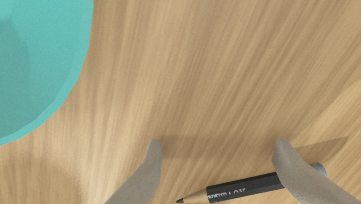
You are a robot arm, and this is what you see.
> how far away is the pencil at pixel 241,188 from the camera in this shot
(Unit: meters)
0.141 meters
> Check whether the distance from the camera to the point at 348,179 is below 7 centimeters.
No
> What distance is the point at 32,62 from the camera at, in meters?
0.091 meters
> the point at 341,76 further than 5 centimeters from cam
Yes
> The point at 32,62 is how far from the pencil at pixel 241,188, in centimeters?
12.2 centimeters
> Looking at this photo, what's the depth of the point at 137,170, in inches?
4.2 inches
